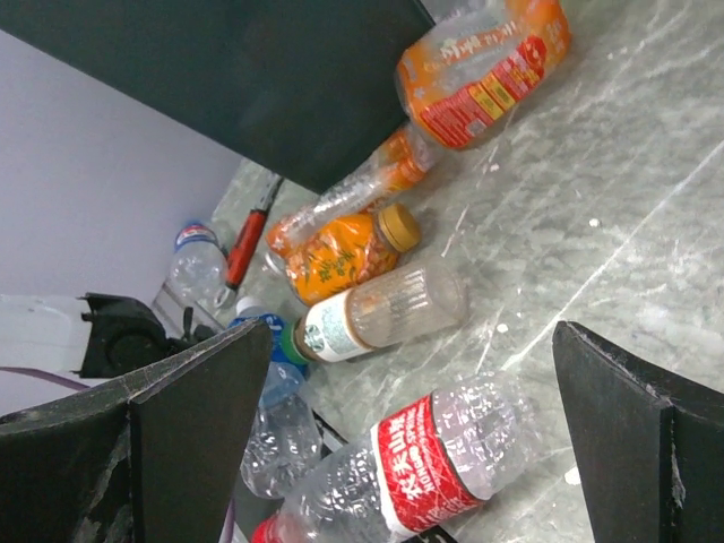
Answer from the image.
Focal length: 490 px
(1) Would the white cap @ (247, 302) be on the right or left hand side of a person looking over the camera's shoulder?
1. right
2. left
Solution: 2. left
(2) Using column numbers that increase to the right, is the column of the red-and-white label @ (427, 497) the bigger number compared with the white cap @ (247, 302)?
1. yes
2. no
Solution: 1. yes
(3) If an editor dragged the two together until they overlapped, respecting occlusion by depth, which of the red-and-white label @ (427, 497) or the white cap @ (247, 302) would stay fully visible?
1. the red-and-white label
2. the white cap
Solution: 1. the red-and-white label
